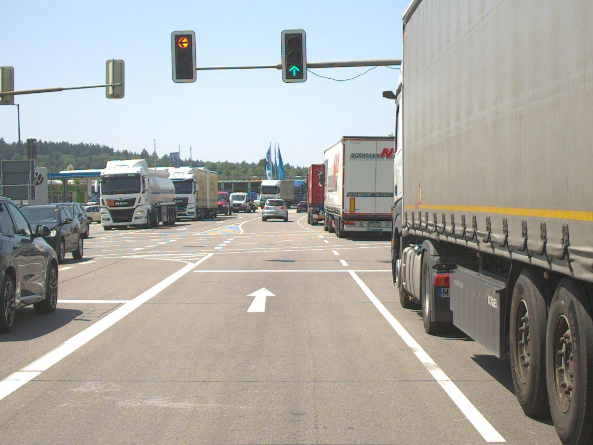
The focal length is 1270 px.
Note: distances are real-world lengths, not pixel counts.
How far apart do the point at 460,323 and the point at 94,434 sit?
6.01 m

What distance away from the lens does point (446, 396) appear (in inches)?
400

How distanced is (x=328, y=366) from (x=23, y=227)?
415 centimetres

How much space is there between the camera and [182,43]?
1322 inches

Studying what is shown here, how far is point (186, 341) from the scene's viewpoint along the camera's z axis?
46.1 ft

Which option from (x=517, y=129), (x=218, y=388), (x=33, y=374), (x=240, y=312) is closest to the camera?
(x=517, y=129)

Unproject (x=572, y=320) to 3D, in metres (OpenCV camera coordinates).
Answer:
(1.76, 0.62, 8.09)

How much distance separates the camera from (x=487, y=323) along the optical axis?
10.8 m

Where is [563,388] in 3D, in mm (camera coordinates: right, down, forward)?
(1678, 1037, 7987)

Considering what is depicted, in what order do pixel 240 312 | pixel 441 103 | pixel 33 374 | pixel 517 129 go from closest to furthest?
pixel 517 129
pixel 33 374
pixel 441 103
pixel 240 312

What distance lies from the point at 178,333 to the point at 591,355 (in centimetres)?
841

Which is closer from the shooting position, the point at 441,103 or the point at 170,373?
the point at 170,373

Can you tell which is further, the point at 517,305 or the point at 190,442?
the point at 517,305

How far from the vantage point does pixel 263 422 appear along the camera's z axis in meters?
8.86

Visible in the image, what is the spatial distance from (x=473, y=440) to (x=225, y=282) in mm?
16183

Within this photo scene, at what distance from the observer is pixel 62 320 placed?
16.6 metres

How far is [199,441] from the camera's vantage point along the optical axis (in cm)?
814

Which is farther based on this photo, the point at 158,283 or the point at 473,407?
the point at 158,283

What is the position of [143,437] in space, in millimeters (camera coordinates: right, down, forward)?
(-994, 1386, 8247)

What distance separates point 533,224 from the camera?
833 cm

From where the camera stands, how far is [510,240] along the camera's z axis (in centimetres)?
929

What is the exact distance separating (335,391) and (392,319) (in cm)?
654

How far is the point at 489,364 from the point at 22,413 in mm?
4784
